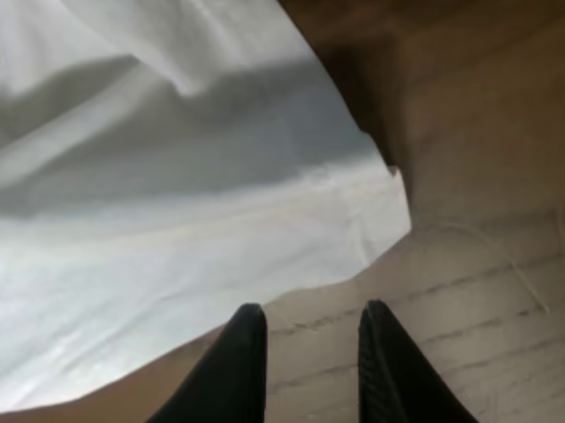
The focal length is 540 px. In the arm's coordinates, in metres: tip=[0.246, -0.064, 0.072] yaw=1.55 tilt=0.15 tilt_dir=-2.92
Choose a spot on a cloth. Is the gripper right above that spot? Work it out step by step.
Cloth: at (88, 169)
Spot straight below the gripper: (321, 200)
Gap right in the picture ≈ -0.066 m
Gap up in the picture ≈ 0.011 m
Picture right, in the arm's axes = (cos(yaw), sin(yaw)) = (cos(1.55), sin(1.55)) = (0.021, 1.000)
Picture up, in the arm's axes = (-sin(yaw), cos(yaw)) = (-1.000, 0.021)
Move = gap right · picture right + gap up · picture up = -0.066 · (0.021, 1.000) + 0.011 · (-1.000, 0.021) = (-0.012, -0.066) m
Goal = tip + move = (0.246, -0.064) + (-0.012, -0.066) = (0.234, -0.130) m
Length of the move = √((-0.012)² + (-0.066)²) = 0.067 m
Lined up (within 0.02 m)? 0.067 ≥ 0.02, so no
